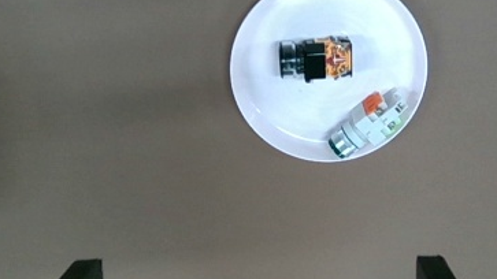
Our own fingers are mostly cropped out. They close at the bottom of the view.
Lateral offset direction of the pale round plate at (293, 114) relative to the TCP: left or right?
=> Right
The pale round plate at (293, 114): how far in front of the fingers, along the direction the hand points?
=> 365 millimeters
